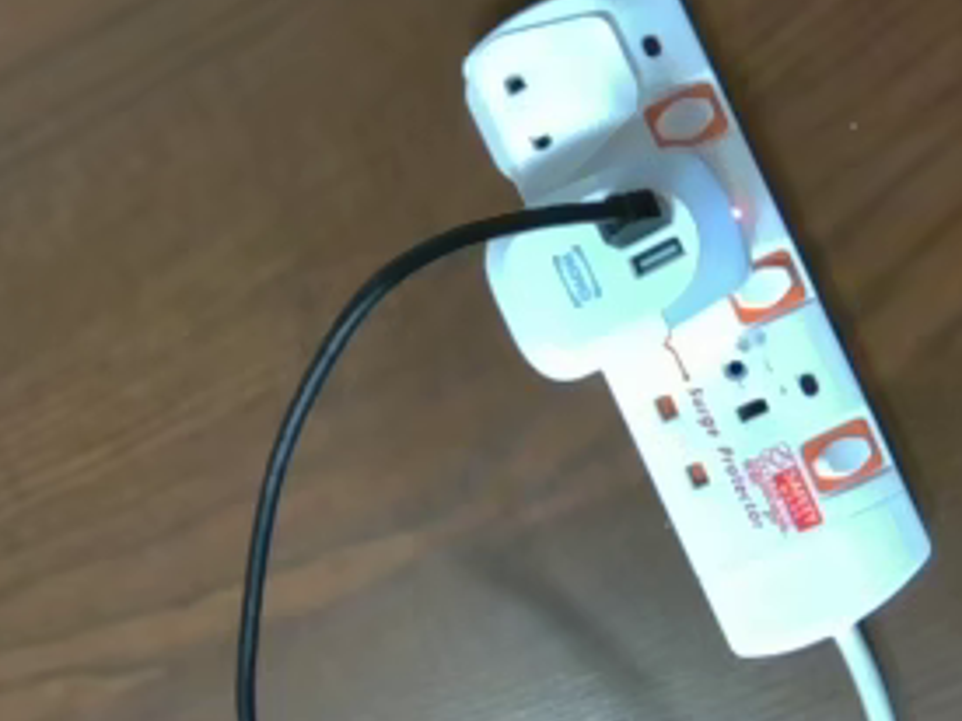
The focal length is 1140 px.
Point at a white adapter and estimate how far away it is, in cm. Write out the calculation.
Position in the image: (680, 309)
Edges: (524, 11), (816, 639)
Apparent size = √((816 - 524)² + (639 - 11)²) = 693 px
True size ≈ 20.5 cm
Distance = focal length × true size / apparent size = 1140 × 20.5 / 693 = 33.7 cm
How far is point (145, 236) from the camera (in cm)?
40.9
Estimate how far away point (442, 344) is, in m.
0.383
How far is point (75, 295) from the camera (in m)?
0.421
